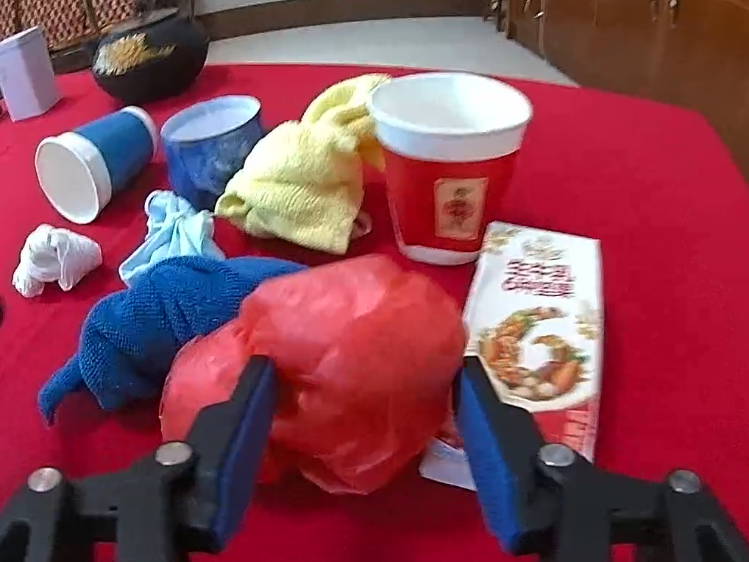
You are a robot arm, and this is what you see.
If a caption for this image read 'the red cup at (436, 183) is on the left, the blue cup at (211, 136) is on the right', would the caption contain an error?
yes
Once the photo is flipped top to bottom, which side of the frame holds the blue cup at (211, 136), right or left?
left
